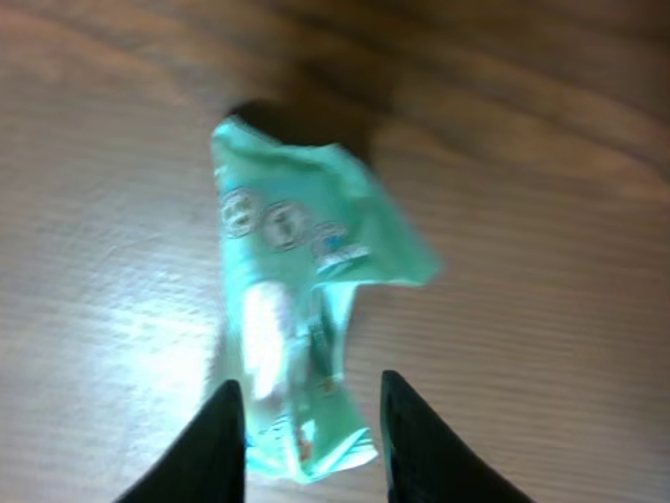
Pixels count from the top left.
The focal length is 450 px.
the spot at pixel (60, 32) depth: 13.5cm
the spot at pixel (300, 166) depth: 13.4cm
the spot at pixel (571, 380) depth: 19.9cm
